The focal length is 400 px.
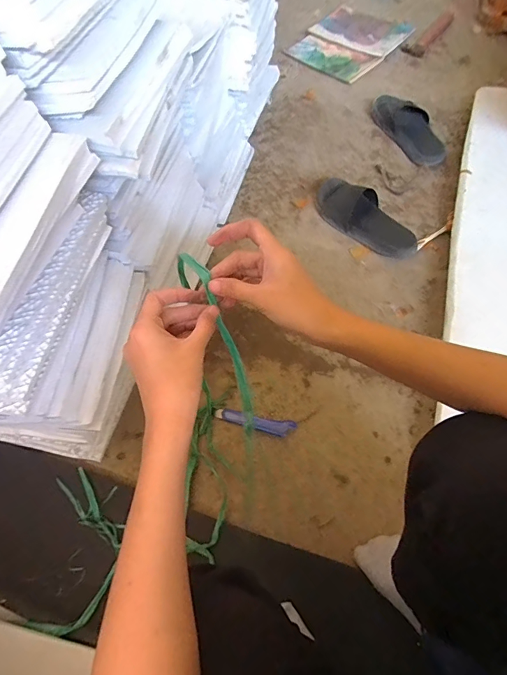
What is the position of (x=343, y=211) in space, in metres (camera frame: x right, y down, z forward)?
(0.199, -0.278, 0.885)

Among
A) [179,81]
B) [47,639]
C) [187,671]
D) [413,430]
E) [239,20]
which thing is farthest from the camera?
[239,20]

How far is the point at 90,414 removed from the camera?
0.53m

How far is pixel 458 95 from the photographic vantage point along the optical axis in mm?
1166

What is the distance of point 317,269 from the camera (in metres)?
0.88

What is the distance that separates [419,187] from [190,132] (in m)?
0.56

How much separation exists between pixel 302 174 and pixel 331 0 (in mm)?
916

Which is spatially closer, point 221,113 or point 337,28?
point 221,113

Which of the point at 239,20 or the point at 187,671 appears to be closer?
the point at 187,671

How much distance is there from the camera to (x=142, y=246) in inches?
25.86

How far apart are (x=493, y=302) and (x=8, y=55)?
96.7cm

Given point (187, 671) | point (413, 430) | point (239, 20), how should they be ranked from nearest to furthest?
point (187, 671) → point (413, 430) → point (239, 20)

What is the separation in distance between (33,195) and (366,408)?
0.59 m

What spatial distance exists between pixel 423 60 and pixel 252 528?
4.637 feet

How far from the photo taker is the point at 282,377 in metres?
0.75

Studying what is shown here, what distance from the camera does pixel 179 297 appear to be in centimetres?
35.4

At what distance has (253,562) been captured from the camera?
0.59 m

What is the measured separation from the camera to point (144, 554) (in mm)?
253

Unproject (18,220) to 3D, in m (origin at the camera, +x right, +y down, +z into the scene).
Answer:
(-0.237, -0.117, 0.410)

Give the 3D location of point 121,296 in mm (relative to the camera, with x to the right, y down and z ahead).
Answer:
(-209, -64, 642)

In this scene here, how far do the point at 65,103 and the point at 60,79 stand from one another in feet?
0.12

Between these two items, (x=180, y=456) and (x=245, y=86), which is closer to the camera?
(x=180, y=456)

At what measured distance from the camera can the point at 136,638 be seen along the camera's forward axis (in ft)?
0.75
